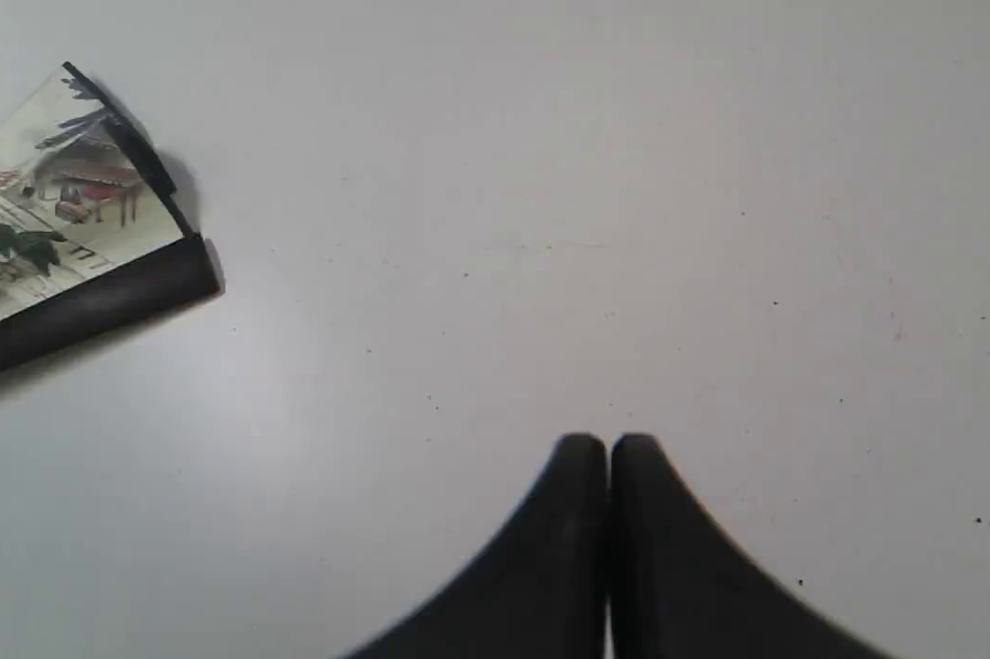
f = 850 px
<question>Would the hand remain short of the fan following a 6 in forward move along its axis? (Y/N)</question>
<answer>Y.</answer>
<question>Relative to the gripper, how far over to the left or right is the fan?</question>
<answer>Left 9.2 in.</answer>
